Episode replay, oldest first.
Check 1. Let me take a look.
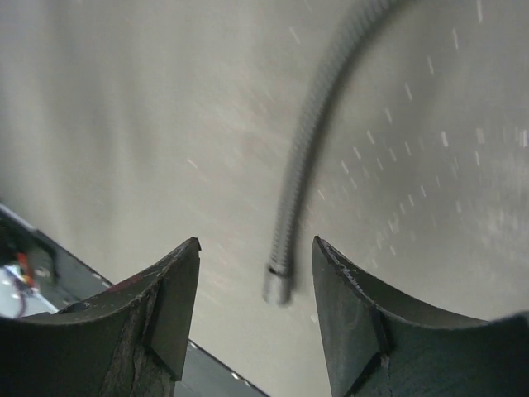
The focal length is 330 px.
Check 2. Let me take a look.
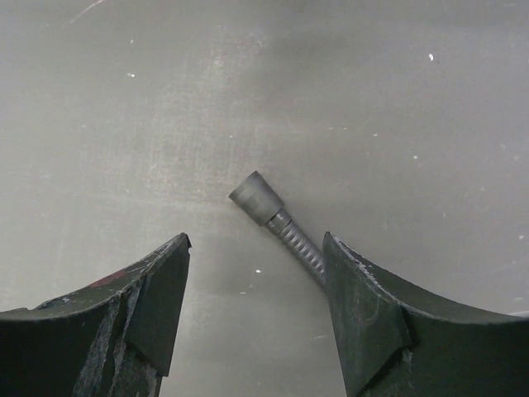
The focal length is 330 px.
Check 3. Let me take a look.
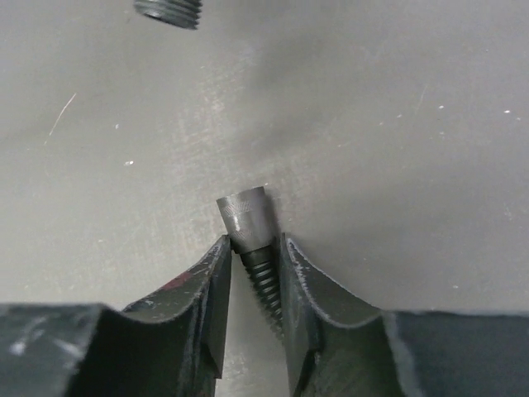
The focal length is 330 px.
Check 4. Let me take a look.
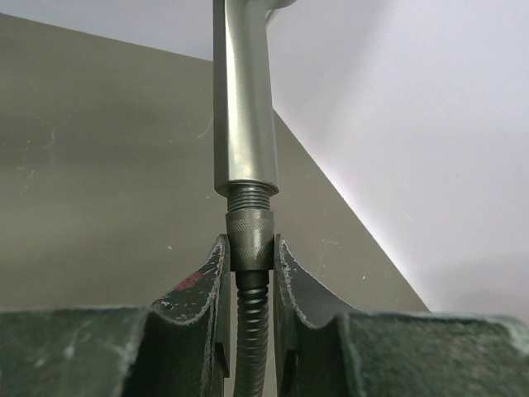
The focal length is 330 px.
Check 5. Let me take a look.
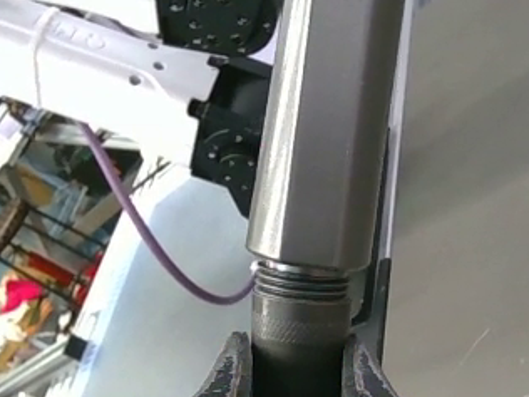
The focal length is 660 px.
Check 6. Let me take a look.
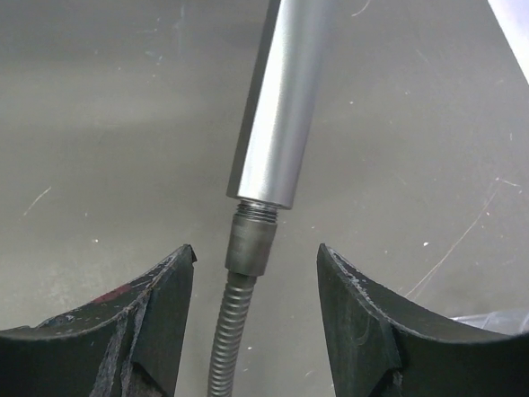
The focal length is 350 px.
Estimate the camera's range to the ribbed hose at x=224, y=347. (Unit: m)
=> 0.167 metres
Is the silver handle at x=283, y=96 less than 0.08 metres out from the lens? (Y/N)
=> N
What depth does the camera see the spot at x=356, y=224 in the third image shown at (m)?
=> 0.149 metres
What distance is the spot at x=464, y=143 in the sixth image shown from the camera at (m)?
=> 0.428 metres
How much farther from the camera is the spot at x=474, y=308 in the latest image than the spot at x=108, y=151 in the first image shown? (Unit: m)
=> 0.055 metres
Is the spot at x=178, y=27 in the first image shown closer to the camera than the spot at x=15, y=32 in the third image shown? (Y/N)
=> N
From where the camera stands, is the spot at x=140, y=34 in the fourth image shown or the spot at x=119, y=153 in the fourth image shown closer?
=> The spot at x=119, y=153 in the fourth image shown
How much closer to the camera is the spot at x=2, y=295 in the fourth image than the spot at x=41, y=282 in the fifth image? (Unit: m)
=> 3.330 metres
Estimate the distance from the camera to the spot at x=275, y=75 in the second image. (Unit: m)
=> 0.199 metres
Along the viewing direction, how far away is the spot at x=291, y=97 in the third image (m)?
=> 0.158 metres
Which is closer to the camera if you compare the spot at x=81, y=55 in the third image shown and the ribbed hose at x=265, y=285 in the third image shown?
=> The ribbed hose at x=265, y=285 in the third image shown
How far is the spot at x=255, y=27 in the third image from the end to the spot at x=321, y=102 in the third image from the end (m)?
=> 0.573 metres
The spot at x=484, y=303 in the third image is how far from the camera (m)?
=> 0.138 metres
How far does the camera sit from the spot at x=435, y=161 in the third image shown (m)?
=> 0.146 metres
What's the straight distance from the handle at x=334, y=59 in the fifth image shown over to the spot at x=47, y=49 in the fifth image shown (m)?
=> 0.330 metres
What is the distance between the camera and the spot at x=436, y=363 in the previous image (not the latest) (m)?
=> 0.364 metres
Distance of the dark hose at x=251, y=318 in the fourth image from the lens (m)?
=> 0.127 metres
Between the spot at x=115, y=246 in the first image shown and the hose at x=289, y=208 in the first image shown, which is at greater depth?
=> The spot at x=115, y=246 in the first image shown
